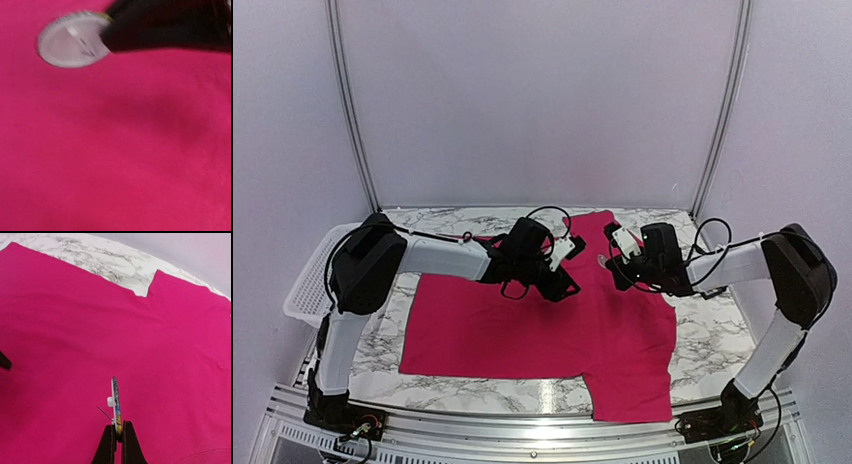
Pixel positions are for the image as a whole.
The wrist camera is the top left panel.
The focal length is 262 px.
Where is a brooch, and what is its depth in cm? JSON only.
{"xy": [70, 39], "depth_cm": 12.1}
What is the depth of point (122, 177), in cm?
16.8
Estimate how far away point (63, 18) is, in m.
0.112
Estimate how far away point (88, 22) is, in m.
0.114
